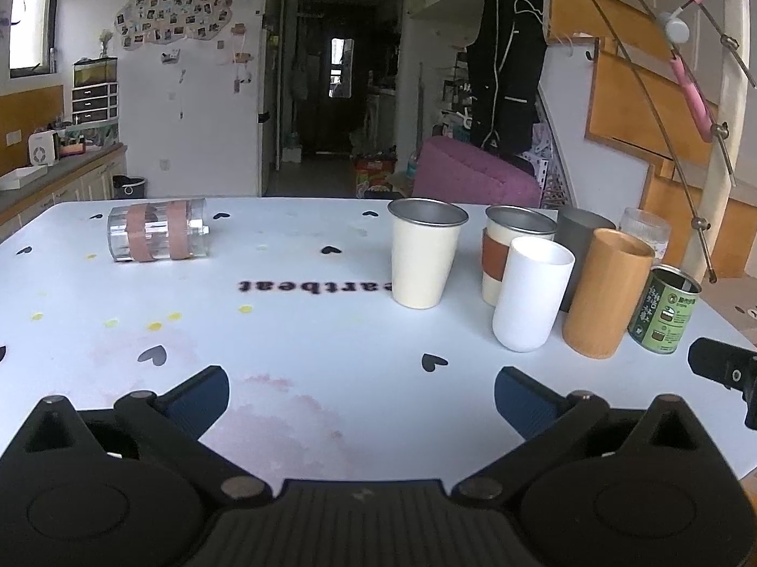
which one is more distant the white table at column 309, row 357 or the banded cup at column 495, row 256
The banded cup, I'd say.

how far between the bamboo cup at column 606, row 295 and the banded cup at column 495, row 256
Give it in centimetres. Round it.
Just about 13 centimetres.

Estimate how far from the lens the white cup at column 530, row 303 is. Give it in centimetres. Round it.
The camera is 34 centimetres from the white cup at column 530, row 303.

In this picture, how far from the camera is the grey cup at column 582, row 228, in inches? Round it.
Depth: 15 inches.

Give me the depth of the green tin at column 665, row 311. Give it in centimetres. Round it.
Estimated at 35 centimetres.

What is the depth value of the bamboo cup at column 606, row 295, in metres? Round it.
The camera is 0.33 metres from the bamboo cup at column 606, row 295.

